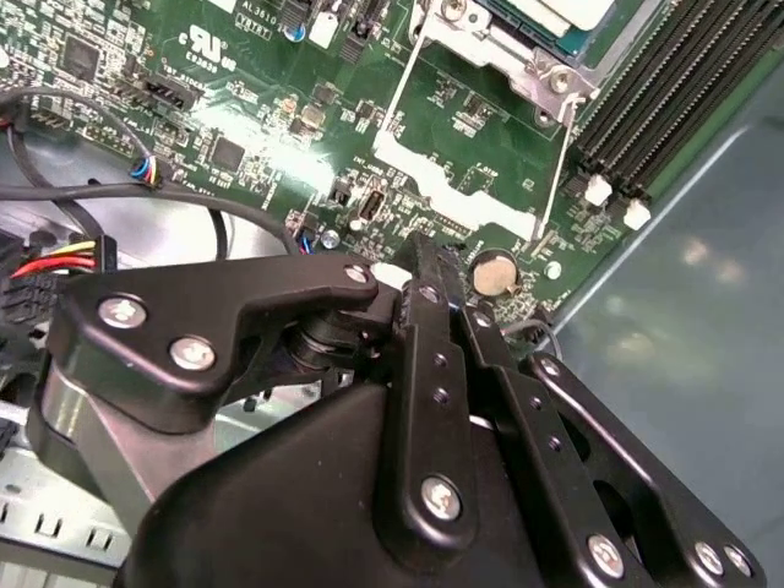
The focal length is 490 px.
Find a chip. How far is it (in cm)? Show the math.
Pixel: (80, 55)
Opposite edges: (74, 75), (85, 43)
Size in the image = sqrt((85 - 74)^2 + (75 - 43)^2) = 34 px
Actual size: about 1.2 cm
Distance from the camera = focal length * actual size / size in the image = 490 * 1.2 / 34 = 17.3 cm
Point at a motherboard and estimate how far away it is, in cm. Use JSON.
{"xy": [518, 131], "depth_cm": 18.8}
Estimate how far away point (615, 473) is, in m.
0.10
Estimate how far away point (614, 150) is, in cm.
18.7
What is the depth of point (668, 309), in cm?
17.7
